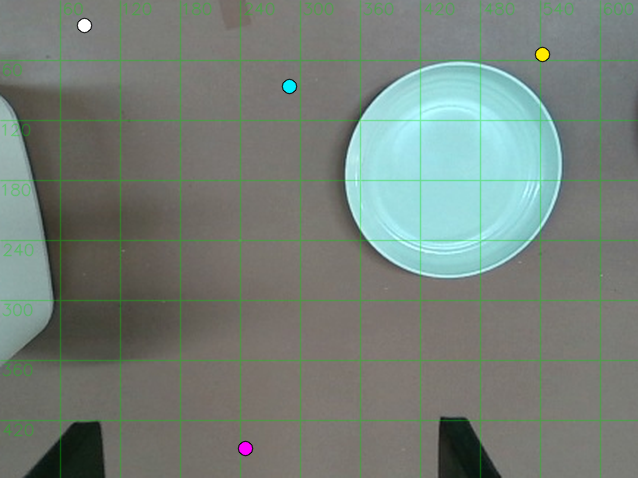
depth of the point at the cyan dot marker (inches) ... 20
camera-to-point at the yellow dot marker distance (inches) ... 20
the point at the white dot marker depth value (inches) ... 20
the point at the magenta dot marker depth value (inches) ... 24
